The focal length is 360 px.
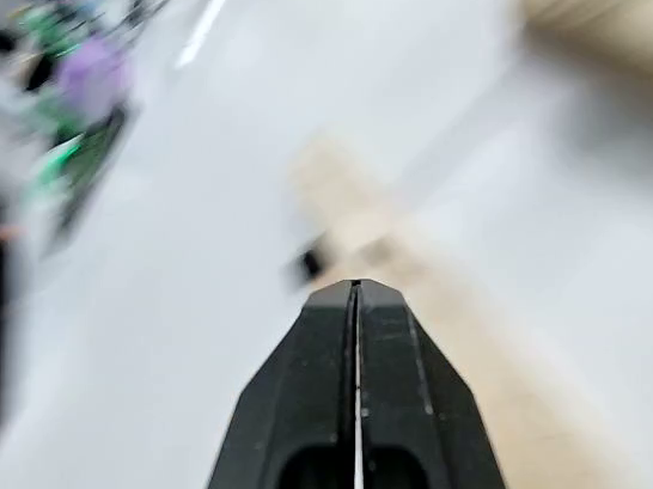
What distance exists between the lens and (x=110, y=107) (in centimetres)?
64.0

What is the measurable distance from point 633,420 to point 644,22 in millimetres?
132

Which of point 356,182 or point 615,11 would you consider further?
point 356,182

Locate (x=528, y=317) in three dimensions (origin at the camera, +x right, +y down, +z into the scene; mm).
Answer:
(75, 27, 128)

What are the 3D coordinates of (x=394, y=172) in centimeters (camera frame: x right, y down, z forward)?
(3.6, -3.8, 19.2)

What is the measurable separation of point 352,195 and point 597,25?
12.1 cm

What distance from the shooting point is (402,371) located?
60mm

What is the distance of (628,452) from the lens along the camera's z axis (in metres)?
0.099

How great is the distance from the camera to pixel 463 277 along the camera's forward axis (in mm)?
145

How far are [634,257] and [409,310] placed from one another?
0.302 ft

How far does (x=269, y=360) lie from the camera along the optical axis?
0.067 meters

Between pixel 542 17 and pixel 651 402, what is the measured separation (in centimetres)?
15.1

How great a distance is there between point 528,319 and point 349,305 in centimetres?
8.6

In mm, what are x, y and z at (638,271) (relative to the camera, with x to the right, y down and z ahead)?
(101, 9, 110)

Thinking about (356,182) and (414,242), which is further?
(356,182)

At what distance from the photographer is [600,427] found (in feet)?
0.345

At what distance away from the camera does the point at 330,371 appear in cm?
6.1

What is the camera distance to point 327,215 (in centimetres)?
20.1

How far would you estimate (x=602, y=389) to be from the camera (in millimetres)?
108

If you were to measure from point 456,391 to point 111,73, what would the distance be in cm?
71.4
